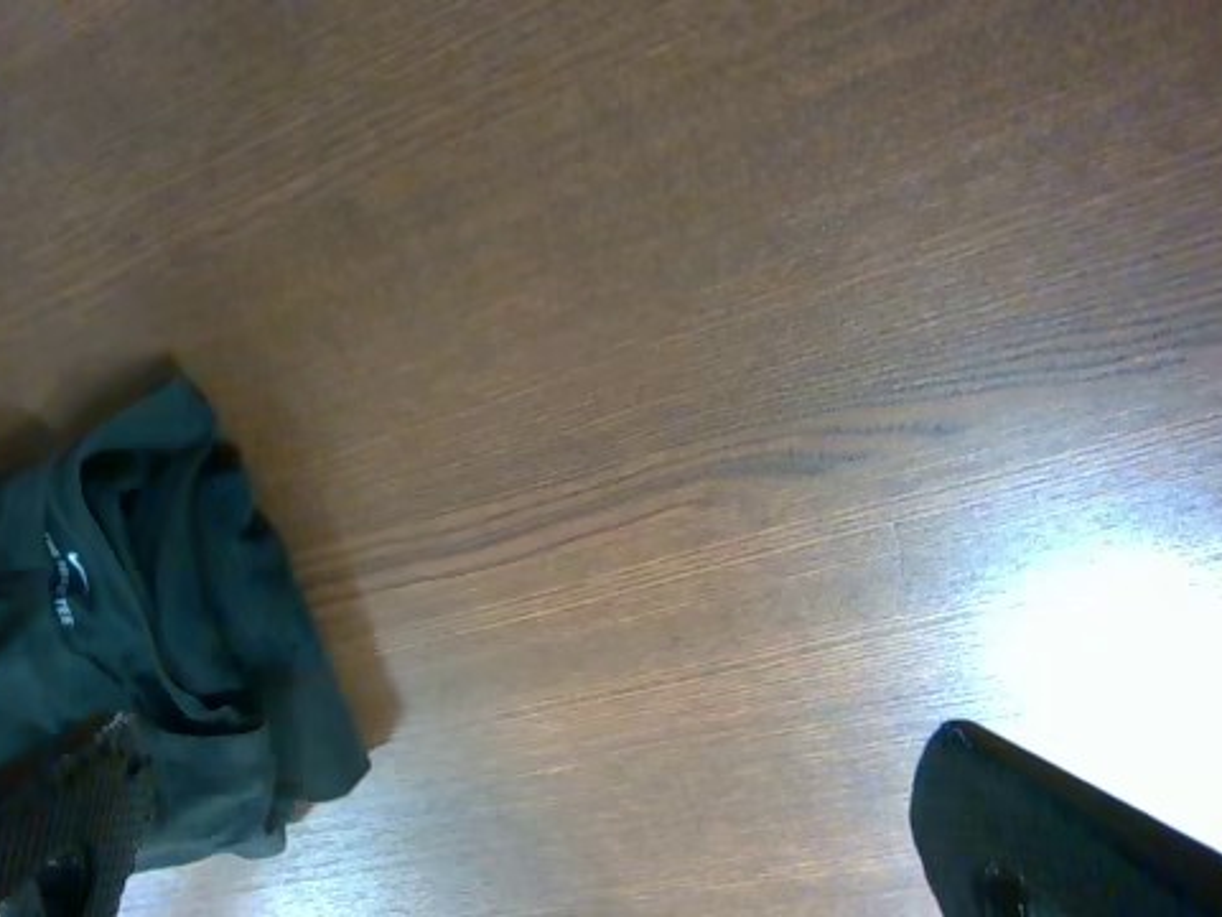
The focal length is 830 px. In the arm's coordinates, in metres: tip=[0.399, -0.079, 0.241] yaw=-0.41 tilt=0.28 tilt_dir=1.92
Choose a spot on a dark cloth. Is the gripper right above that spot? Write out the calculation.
Dark cloth: pixel (171, 635)
Going straight down, the gripper lands at: (652, 404)
Offset right in the image ≈ -0.201 m
Offset up in the image ≈ -0.103 m
Image right, in the arm's axes = (cos(yaw), sin(yaw)) = (cos(-0.41), sin(-0.41)) = (0.917, -0.399)
Image up, in the arm's axes = (-sin(yaw), cos(yaw)) = (0.399, 0.917)
Move = offset right * image right + offset up * image up = -0.201 * (0.917, -0.399) + (-0.103) * (0.399, 0.917) = (-0.225, -0.014) m
New position = tip + move = (0.399, -0.079) + (-0.225, -0.014) = (0.174, -0.093) m
Length of the move = sqrt((-0.225)^2 + (-0.014)^2) = 0.225 m
Lined up (within 0.02 m)? 0.225 >= 0.02, so no
